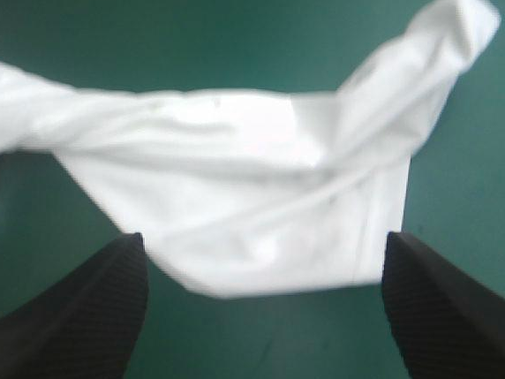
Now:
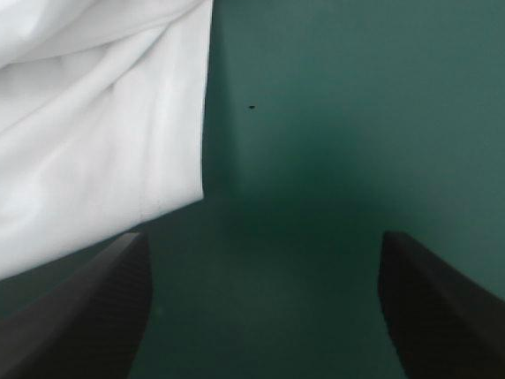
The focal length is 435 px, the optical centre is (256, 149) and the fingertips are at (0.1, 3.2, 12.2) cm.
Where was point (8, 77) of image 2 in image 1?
[265, 178]
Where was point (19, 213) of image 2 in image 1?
[262, 259]
